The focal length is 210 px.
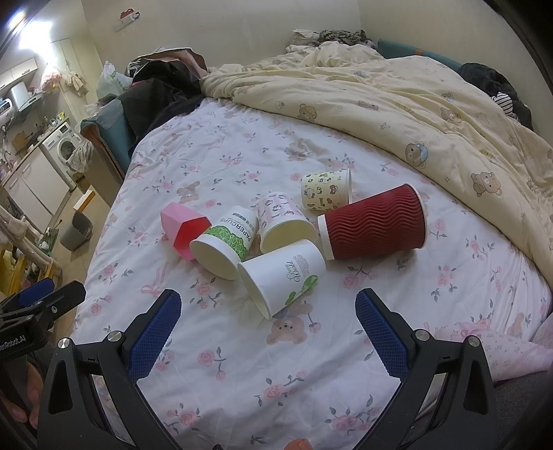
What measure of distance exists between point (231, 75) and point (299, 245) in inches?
33.75

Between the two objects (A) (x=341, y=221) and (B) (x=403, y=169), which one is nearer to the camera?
(A) (x=341, y=221)

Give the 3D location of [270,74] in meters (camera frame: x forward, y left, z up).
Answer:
(0.642, -0.007, 0.585)

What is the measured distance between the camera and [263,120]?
1.789ft

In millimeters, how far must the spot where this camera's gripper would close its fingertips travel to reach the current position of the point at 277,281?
72

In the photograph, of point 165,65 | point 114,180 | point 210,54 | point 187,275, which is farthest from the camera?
point 210,54

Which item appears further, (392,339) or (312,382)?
(312,382)

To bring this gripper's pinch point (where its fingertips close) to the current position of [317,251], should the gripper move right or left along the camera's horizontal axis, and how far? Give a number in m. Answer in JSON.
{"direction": "right", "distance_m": 0.052}

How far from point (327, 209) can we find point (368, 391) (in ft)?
0.793

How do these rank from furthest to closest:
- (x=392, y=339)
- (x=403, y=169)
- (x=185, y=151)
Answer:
(x=185, y=151)
(x=403, y=169)
(x=392, y=339)

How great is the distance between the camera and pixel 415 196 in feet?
0.652

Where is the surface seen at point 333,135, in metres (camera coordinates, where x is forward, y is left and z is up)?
(0.431, -0.146, 0.213)

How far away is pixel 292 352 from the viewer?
20.0 cm

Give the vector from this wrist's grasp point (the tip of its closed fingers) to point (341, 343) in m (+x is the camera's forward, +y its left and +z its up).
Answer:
(0.062, -0.076, -0.081)

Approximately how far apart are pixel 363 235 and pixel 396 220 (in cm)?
4.3

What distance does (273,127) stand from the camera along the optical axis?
0.513 m

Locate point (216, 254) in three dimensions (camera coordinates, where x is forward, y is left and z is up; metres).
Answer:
(0.240, 0.060, -0.028)

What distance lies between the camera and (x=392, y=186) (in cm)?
31.2

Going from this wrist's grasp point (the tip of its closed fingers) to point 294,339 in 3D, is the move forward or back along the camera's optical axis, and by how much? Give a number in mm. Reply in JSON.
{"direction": "forward", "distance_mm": 81}

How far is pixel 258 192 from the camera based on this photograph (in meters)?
0.371

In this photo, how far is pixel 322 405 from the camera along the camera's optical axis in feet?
0.497

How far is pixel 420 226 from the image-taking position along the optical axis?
195 millimetres

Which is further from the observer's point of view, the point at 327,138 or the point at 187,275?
the point at 327,138

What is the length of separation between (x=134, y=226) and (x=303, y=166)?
35.3cm

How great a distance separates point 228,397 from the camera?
17.0 cm

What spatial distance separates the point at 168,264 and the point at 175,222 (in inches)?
2.99

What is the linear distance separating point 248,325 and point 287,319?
4.6 centimetres
